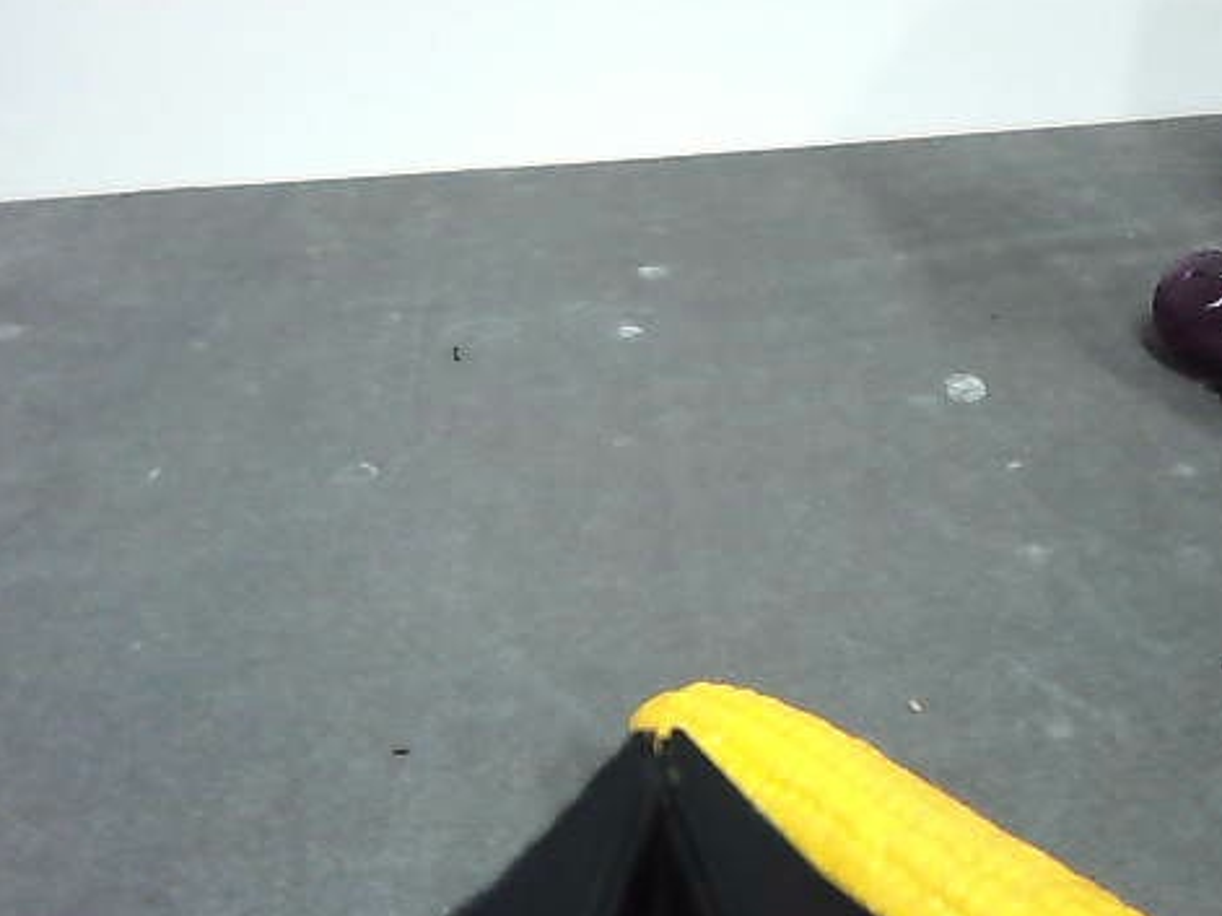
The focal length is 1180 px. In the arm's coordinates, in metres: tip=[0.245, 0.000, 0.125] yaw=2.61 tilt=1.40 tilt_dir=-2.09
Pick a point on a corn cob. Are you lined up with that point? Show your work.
Corn cob: pixel (924, 849)
Spot straight below the gripper: below the image
Error right in the image ≈ 0.044 m
Error up in the image ≈ 0.064 m
Image right, in the arm's axes = (cos(yaw), sin(yaw)) = (cos(2.61), sin(2.61)) = (-0.862, 0.507)
Image up, in the arm's axes = (-sin(yaw), cos(yaw)) = (-0.507, -0.862)
Move = error right · image right + error up · image up = 0.044 · (-0.862, 0.507) + 0.064 · (-0.507, -0.862) = (-0.070, -0.033) m
Goal = tip + move = (0.245, 0.000) + (-0.070, -0.033) = (0.175, -0.033) m
Length of the move = √((-0.070)² + (-0.033)²) = 0.077 m
Lined up (within 0.02 m)? 0.077 ≥ 0.02, so no
